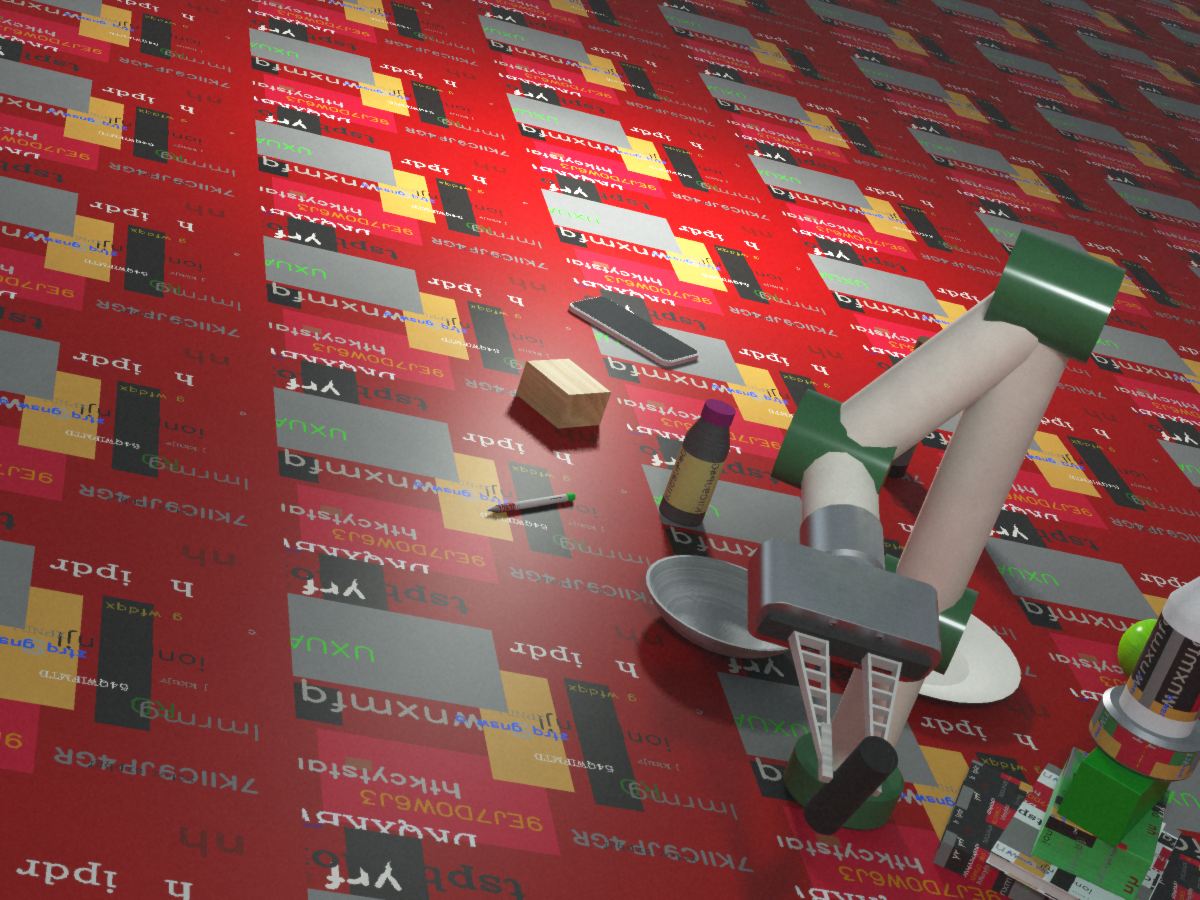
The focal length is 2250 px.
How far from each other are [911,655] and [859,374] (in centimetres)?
115.6

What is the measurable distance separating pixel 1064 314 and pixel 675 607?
57.5 centimetres

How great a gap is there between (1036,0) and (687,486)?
10.685 feet

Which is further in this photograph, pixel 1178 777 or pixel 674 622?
pixel 674 622

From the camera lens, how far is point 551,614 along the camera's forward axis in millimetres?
1886

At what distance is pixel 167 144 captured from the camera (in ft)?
8.464

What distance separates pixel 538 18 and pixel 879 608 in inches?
89.06

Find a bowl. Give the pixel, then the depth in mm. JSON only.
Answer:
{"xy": [707, 604], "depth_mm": 1980}

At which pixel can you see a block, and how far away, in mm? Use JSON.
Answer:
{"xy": [563, 393], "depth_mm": 2210}

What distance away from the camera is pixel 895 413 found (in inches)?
60.83

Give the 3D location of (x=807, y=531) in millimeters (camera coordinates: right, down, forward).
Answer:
(141, 55, 1523)

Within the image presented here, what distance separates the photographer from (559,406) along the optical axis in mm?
2215

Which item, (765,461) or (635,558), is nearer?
(635,558)

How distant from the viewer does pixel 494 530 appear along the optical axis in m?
1.988

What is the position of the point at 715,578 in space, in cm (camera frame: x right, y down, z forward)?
(10.3, 11.4, 199.7)

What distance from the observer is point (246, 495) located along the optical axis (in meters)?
1.906

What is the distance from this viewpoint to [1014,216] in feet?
11.201

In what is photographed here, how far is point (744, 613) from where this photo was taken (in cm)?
198.2

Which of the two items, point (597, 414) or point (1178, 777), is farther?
point (597, 414)
